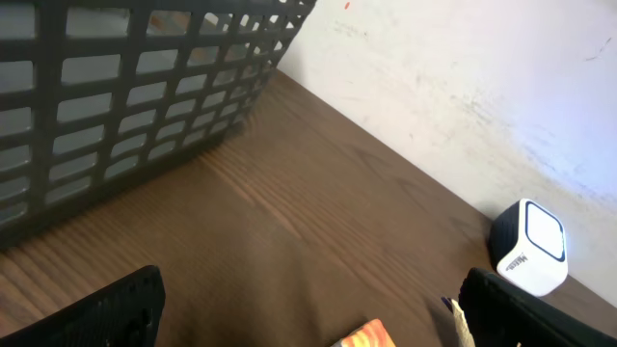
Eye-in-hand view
Question: Quick one: gripper-relative move to the grey plastic basket located at (133, 75), all three components? Answer in a sentence.
Answer: My fingers reach the grey plastic basket located at (133, 75) once I move 9.2 cm to the left, 4.7 cm up and 9.7 cm forward.

